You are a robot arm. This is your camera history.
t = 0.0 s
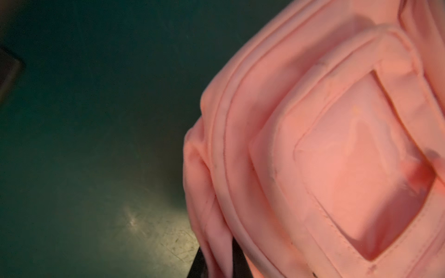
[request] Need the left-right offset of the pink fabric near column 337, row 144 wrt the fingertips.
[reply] right by 0.073 m
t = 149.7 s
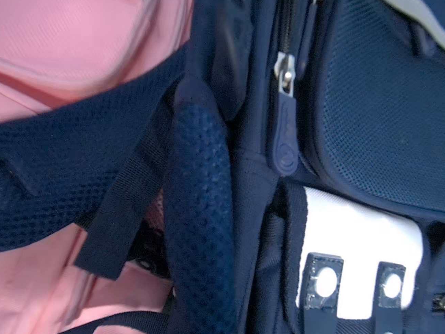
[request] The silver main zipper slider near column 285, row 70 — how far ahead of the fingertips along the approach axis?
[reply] 0.033 m
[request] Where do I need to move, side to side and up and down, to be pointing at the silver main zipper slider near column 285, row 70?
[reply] right by 0.024 m; up by 0.088 m
